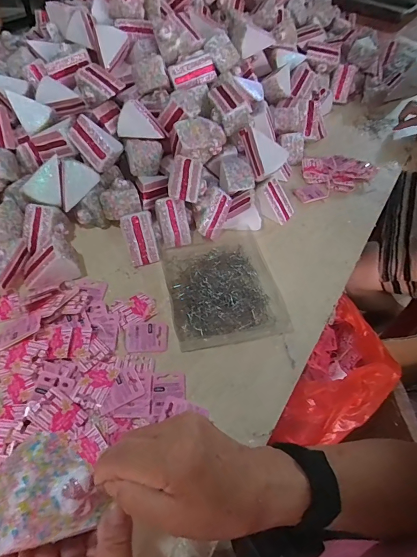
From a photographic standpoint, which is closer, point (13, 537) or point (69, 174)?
point (13, 537)

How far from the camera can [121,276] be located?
63.2 cm

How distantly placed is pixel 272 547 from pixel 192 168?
0.569 m

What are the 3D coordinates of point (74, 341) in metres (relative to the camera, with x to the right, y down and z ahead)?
(-0.193, 0.090, 0.516)

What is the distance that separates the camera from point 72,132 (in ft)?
2.156

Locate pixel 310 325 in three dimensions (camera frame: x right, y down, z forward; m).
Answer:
(0.174, 0.080, 0.613)

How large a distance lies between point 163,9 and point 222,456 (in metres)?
1.004

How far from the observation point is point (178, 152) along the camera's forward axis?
2.205 feet

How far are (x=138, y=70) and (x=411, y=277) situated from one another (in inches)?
41.49

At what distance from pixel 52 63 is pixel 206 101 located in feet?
1.120

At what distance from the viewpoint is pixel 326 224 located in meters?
0.787

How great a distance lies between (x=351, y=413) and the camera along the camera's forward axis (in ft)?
2.039

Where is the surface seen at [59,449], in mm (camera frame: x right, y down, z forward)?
(-104, 119, 249)

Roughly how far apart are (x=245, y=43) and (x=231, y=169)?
1.244 ft

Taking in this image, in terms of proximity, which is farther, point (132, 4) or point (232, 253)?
point (132, 4)

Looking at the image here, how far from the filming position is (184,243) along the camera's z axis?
26.93 inches

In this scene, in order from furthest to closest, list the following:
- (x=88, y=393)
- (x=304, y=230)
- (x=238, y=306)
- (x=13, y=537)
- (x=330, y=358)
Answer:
(x=330, y=358) → (x=304, y=230) → (x=238, y=306) → (x=88, y=393) → (x=13, y=537)

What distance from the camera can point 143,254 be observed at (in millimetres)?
643

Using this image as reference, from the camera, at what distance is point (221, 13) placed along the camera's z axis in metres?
0.967

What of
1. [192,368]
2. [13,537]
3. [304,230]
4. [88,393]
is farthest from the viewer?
[304,230]

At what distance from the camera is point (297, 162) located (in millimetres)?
909

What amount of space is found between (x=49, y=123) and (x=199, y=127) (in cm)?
29.9

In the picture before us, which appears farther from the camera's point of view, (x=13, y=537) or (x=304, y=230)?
(x=304, y=230)
